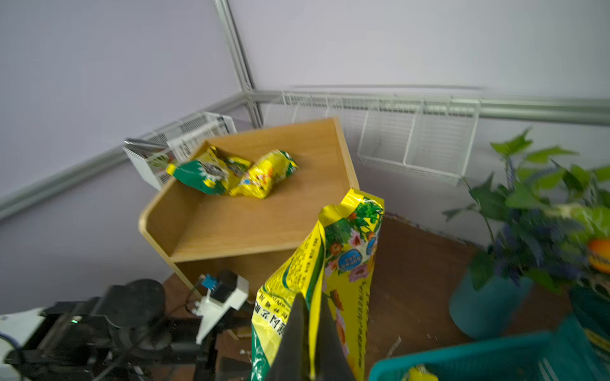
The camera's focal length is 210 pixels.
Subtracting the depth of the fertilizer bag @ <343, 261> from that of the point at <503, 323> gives 29 cm.
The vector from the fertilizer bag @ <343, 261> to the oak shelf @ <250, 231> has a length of 29 cm.
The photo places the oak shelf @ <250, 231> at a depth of 38 cm.
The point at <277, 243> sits 35 cm from the camera.
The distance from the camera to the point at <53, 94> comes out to 49 cm.
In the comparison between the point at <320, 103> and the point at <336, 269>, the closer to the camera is the point at <336, 269>.
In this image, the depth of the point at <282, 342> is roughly 6 cm.
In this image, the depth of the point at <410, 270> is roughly 63 cm.
